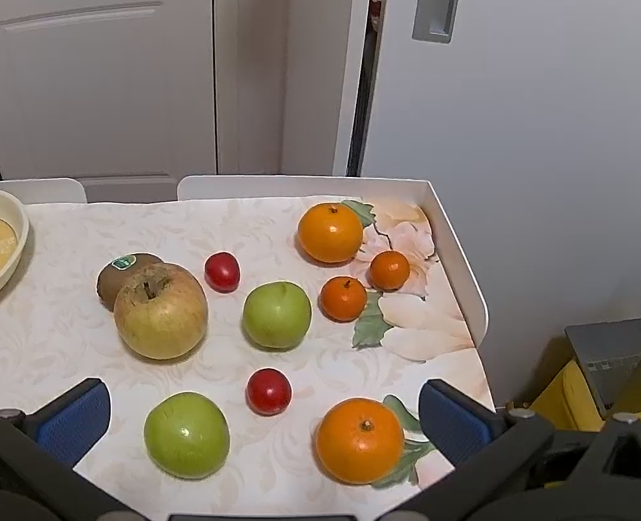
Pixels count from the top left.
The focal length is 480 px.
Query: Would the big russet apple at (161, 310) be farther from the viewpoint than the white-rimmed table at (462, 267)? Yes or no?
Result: no
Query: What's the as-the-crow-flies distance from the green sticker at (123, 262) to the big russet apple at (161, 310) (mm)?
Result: 85
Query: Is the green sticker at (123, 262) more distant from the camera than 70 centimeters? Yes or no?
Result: no
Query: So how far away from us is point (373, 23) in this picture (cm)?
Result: 47.6
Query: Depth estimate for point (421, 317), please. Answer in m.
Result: 0.420
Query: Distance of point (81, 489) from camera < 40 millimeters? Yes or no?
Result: no
